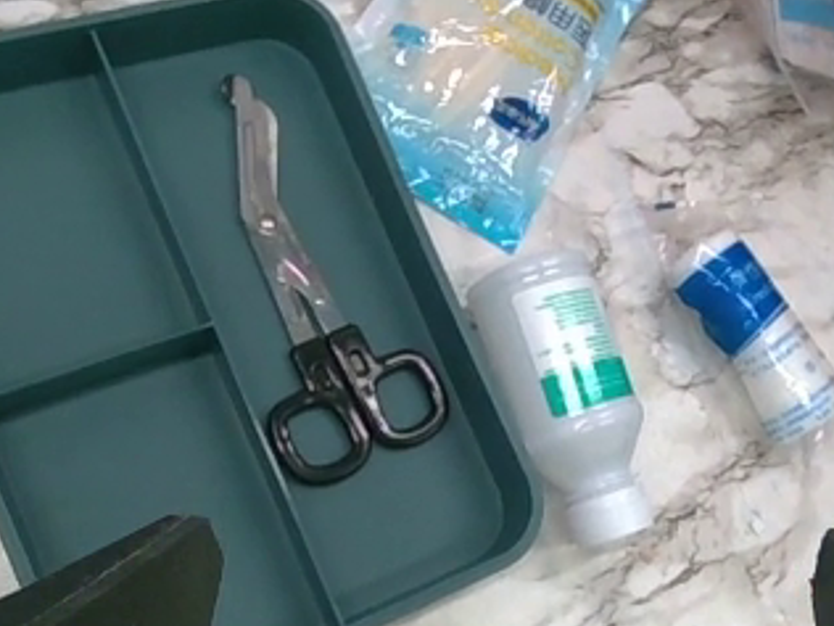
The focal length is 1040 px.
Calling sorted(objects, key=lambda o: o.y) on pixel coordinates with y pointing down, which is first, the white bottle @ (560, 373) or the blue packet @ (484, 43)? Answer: The blue packet
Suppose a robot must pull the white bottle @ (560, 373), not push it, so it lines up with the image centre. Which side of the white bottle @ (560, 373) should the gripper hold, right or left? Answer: Left
